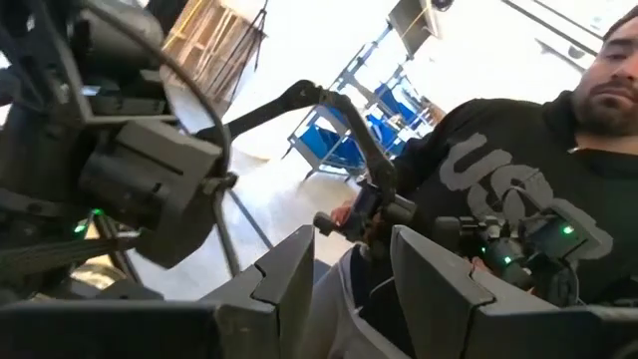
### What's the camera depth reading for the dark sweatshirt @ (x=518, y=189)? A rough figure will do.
Around 516 mm

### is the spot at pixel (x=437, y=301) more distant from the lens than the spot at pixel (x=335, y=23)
No

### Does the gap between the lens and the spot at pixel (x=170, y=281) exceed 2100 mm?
No

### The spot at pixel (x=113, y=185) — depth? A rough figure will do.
Around 185 mm

